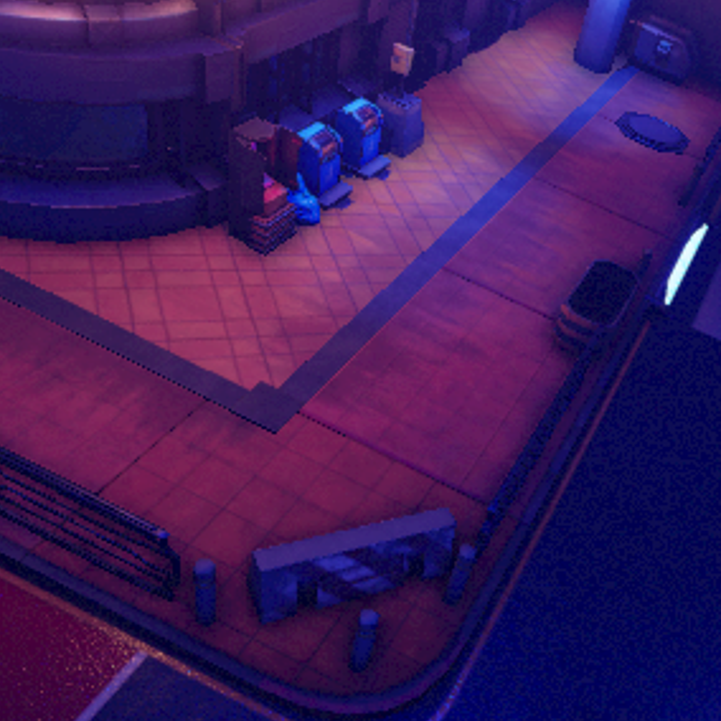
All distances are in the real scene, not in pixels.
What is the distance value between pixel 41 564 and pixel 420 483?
190 inches

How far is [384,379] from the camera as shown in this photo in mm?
13345

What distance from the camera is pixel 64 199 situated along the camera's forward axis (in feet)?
47.8

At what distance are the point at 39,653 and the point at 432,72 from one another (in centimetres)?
1800

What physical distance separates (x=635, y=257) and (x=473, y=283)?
4276mm

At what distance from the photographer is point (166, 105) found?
14680 millimetres

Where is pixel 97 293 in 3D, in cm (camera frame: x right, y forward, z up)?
(-391, 1400, 92)

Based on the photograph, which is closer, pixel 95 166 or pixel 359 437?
pixel 359 437

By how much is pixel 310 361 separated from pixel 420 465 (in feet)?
8.59

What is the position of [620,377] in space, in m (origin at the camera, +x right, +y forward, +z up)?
(4.85, 14.56, -0.30)

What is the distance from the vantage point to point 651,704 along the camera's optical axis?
31.0ft

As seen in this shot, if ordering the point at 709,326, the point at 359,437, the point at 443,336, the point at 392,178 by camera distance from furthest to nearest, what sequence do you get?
1. the point at 392,178
2. the point at 709,326
3. the point at 443,336
4. the point at 359,437

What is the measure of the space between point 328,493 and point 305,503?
36 centimetres

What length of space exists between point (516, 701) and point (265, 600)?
3.27m

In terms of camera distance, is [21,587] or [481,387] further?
[481,387]

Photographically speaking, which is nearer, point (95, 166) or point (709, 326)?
point (95, 166)

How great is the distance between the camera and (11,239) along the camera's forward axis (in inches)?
580

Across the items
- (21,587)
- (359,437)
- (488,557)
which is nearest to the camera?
(21,587)

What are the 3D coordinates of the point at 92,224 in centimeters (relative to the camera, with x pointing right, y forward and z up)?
(-415, 1480, 206)

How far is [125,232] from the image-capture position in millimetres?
15081

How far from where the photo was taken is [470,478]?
11.9 meters

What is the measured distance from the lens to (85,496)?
9365 millimetres

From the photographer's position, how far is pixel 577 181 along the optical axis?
1976 centimetres
